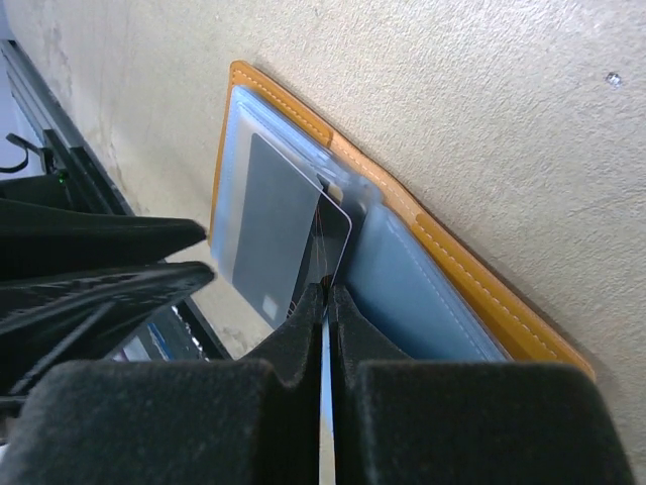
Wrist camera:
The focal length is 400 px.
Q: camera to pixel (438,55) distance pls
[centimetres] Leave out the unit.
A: 10.2
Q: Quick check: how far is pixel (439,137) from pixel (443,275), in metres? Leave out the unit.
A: 0.038
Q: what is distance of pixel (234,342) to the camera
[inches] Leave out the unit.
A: 9.7
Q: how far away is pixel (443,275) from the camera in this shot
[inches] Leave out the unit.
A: 4.4
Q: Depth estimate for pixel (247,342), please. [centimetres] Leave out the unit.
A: 23.2
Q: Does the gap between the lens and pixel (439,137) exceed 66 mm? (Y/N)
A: Y
